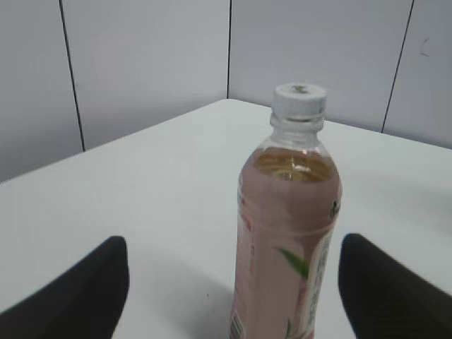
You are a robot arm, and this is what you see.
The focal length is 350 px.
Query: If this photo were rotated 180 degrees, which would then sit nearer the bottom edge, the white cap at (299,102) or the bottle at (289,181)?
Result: The white cap.
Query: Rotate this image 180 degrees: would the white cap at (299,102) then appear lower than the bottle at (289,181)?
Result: Yes.
